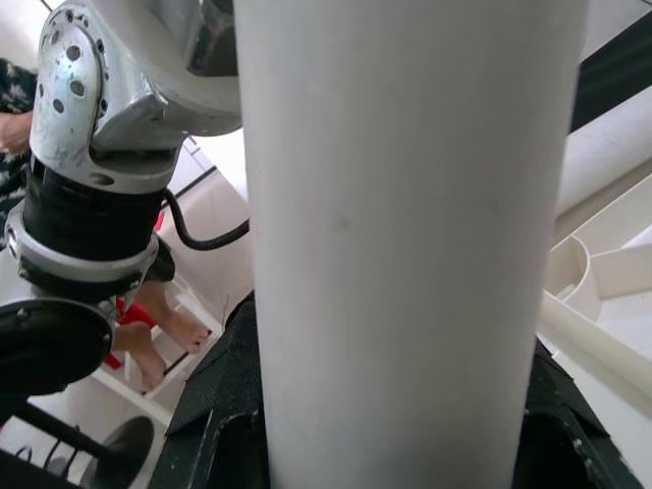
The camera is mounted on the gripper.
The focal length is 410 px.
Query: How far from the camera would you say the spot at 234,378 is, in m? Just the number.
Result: 0.07
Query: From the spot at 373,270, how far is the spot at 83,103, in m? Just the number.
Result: 0.15
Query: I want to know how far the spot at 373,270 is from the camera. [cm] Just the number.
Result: 5
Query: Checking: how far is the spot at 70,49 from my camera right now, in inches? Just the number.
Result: 6
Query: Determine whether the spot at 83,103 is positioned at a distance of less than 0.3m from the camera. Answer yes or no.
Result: Yes.
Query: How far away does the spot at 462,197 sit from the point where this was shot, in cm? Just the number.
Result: 5
